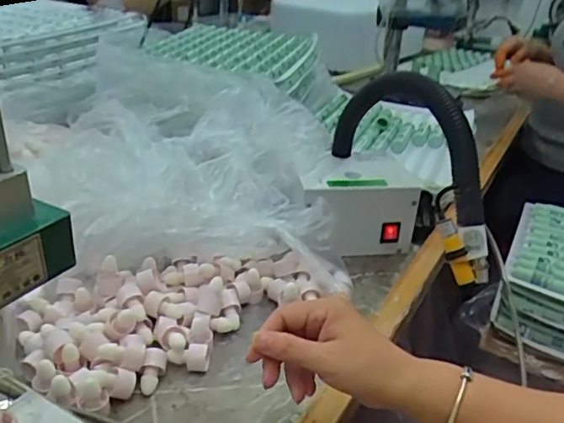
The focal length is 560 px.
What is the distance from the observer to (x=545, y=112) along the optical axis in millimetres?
1085

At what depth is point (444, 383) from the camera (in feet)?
1.352

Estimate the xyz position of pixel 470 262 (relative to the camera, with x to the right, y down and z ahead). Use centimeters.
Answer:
(18.9, 5.1, 56.1)

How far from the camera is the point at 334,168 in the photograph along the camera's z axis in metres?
0.769

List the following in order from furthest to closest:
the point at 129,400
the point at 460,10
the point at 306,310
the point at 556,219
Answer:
the point at 460,10, the point at 556,219, the point at 129,400, the point at 306,310

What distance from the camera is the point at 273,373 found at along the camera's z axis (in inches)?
17.04

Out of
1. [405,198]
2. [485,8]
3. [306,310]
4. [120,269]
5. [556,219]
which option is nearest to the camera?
[306,310]

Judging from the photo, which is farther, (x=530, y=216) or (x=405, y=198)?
(x=530, y=216)

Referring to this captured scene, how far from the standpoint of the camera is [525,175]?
4.046 ft

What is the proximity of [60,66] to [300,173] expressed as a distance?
0.621m

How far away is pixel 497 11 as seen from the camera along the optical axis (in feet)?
6.528

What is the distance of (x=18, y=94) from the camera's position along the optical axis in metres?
0.949

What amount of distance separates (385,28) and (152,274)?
1.016 meters

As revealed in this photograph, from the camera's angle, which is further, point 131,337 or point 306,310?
point 131,337

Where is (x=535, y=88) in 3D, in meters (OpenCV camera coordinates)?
(0.500, -0.241, 1.101)

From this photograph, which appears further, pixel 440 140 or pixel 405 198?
pixel 440 140

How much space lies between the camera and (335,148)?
0.776m

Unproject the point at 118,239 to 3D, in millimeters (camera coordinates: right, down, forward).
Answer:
(-172, 30, 587)

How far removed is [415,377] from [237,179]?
375mm

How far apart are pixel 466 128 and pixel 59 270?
421 millimetres

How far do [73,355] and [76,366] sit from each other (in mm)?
16

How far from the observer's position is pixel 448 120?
1.929 ft

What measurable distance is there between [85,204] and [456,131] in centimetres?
39.7
